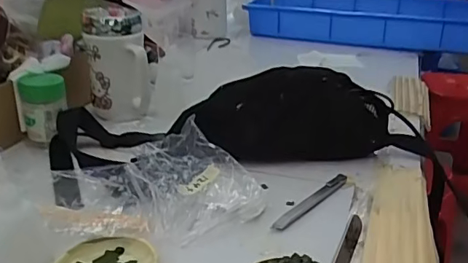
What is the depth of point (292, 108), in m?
0.57
